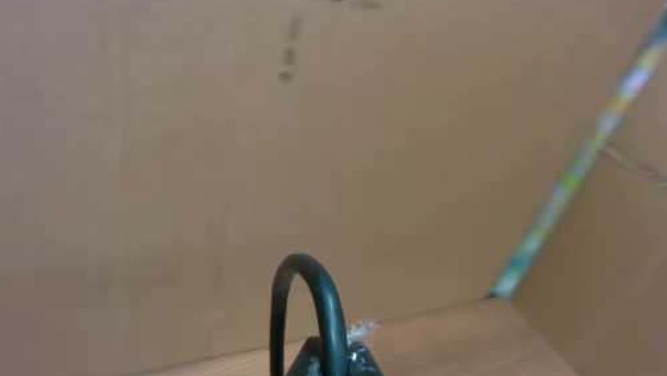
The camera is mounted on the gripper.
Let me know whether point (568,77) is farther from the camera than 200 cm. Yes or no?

No

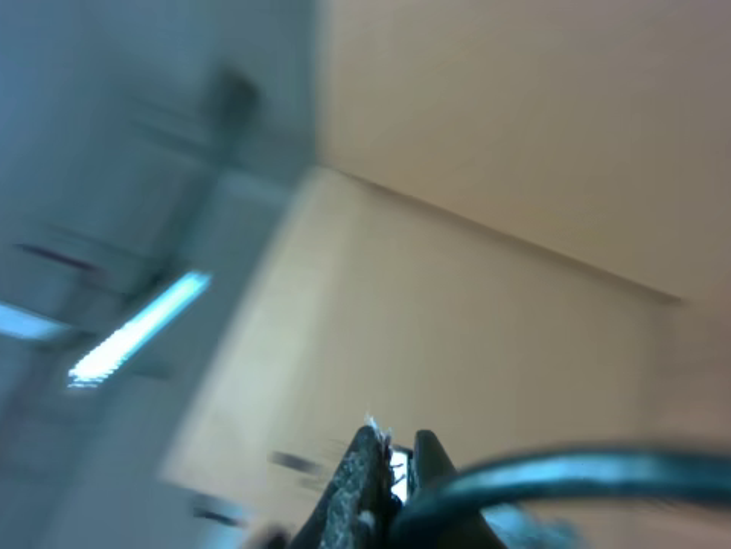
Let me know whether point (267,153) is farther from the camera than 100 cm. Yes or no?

Yes

